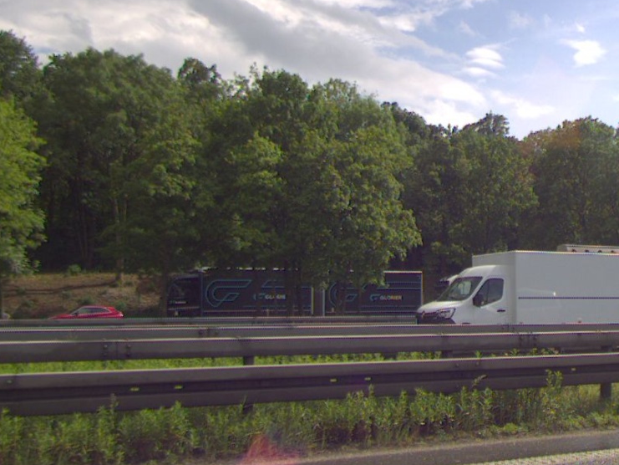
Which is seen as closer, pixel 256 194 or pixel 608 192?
pixel 256 194

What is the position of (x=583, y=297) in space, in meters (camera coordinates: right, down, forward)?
(8.15, 1.84, 23.59)

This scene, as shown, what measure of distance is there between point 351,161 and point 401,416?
3100 centimetres

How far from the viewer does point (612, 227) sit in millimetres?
48039

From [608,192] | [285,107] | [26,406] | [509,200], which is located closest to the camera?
[26,406]

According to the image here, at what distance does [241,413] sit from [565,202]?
1851 inches

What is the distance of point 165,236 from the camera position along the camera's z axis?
39252 mm

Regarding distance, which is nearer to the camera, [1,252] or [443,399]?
[443,399]

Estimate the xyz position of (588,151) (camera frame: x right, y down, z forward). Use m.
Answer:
(16.40, -4.60, 46.71)

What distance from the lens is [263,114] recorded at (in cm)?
4259

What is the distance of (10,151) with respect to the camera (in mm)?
35248

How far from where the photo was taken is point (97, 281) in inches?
2708

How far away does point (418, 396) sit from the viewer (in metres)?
7.36

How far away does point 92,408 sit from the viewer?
6.62 m

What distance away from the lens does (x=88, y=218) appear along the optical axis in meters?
76.8

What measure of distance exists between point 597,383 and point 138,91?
60.8 m

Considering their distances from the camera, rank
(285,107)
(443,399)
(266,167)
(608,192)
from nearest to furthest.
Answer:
(443,399) < (266,167) < (285,107) < (608,192)

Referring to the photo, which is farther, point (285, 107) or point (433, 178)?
point (433, 178)

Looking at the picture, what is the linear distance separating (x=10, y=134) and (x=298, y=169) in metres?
11.6

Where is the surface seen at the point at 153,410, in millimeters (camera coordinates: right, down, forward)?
(-1193, 1335, 6642)

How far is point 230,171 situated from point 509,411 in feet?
125

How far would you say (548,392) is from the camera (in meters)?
7.90

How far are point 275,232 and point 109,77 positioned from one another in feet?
108
